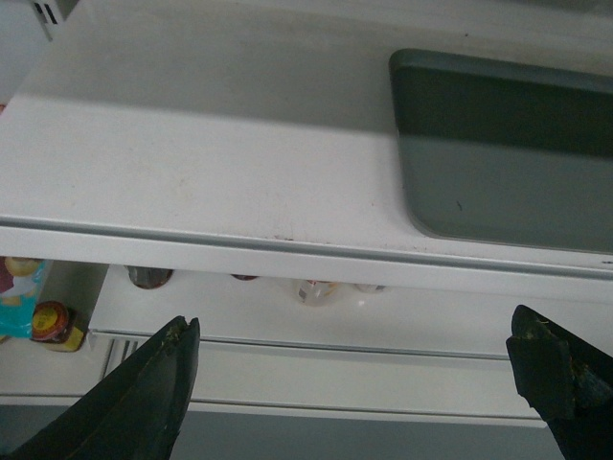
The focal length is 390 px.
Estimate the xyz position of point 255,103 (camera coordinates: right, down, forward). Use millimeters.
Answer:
(-63, -137, 402)

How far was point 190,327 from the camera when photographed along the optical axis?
0.10 meters

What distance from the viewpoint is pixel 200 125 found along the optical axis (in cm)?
37.5

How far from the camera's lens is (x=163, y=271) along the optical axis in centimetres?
55.5

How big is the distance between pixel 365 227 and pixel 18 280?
458 millimetres

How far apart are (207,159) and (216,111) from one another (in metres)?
0.07

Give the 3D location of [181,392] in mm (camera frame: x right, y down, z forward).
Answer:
(-32, 38, 91)

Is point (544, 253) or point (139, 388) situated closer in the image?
point (139, 388)

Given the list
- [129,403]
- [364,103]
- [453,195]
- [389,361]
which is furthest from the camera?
[389,361]

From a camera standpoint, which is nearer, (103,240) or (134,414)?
(134,414)

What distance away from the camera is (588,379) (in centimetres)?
7.5

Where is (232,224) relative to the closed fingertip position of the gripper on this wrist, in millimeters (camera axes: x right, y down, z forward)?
(-76, -31, 214)

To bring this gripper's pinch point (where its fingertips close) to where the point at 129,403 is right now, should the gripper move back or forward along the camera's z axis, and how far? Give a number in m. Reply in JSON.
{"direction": "back", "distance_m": 0.029}

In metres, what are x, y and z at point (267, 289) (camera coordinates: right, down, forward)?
(-0.075, 0.086, 0.602)

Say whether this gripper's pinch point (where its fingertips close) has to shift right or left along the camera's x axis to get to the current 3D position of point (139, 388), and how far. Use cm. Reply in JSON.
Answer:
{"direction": "left", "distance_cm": 4.3}

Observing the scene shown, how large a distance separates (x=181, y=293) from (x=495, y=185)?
0.45 metres

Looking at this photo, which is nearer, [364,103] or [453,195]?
[453,195]

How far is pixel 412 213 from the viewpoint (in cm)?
33.3

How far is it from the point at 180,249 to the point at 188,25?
1.031ft

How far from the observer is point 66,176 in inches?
12.73

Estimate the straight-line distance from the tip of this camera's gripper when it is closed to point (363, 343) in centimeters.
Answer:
50.2

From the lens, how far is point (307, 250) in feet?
1.02

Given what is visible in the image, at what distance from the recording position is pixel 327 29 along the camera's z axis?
19.21 inches

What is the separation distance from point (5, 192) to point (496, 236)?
1.335 feet

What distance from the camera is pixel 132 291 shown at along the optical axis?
57.4 cm

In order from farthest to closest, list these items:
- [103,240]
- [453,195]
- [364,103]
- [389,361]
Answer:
[389,361] → [364,103] → [453,195] → [103,240]

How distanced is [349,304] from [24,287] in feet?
1.46
